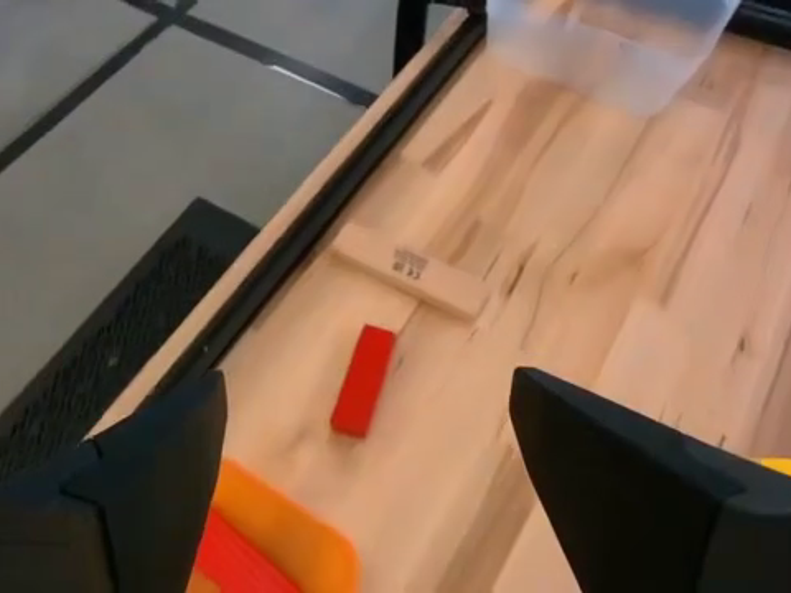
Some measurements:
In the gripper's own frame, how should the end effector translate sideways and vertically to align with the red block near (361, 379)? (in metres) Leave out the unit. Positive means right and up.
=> 0.018, -0.117
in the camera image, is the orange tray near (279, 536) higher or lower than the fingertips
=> lower
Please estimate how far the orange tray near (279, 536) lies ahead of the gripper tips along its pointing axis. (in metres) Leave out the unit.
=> 0.152
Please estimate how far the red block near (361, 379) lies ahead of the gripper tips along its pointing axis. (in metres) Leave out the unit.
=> 0.225
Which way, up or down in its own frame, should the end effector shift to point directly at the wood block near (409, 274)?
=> down
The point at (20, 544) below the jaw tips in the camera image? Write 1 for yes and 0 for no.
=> 1
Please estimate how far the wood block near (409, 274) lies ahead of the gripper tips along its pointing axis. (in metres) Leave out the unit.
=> 0.286
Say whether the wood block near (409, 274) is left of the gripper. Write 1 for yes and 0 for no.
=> 0
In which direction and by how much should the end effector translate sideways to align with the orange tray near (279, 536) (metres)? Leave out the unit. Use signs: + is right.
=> -0.034
